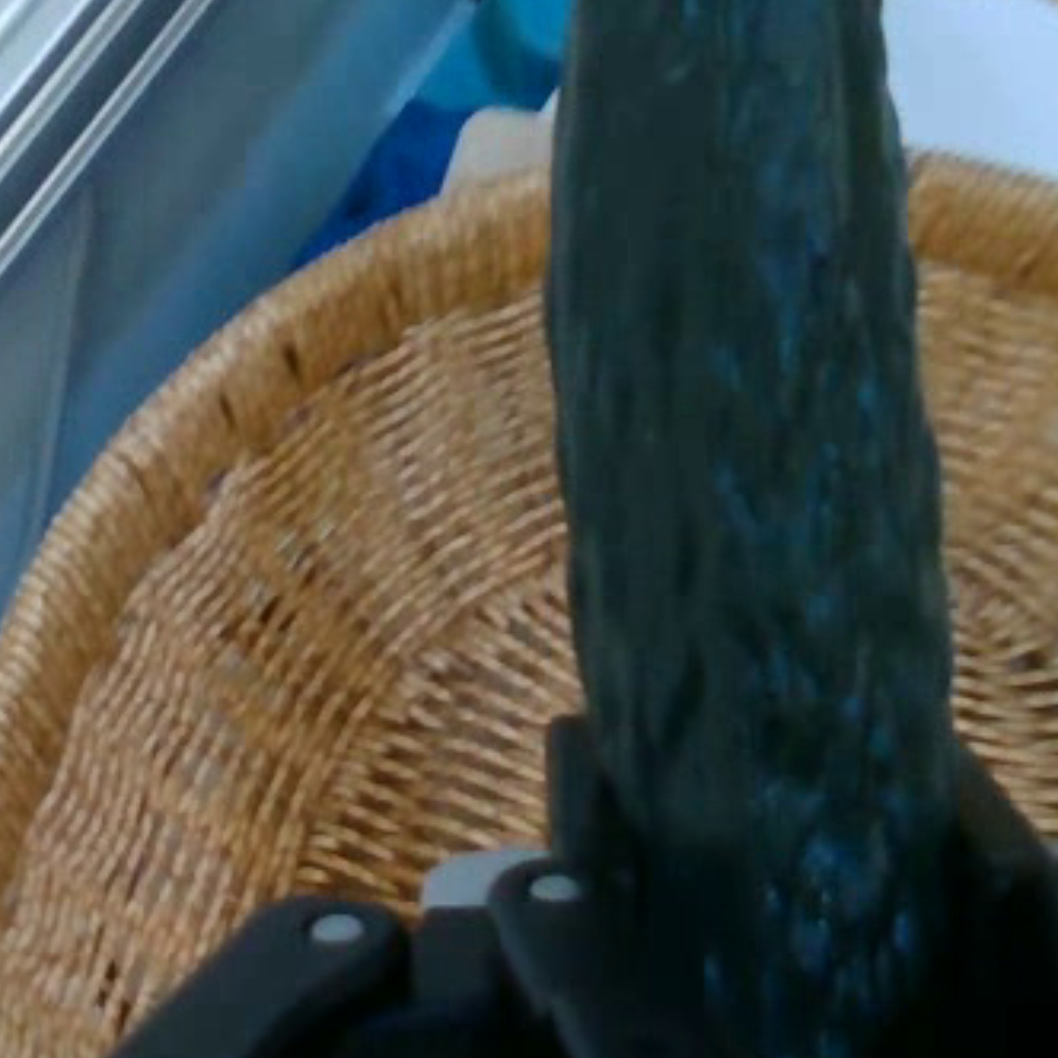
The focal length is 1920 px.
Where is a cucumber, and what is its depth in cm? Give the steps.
Pixel: (753, 368)
Endpoints: (555, 437), (924, 419)
Span in the image = √((924 - 555)² + (437 - 419)²) = 369 px
Real span ≈ 2.8 cm
Depth = focal length × real span / span in the image = 1920 × 2.8 / 369 = 14.6 cm
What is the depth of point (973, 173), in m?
0.340
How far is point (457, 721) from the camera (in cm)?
37.3
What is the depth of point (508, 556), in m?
0.380
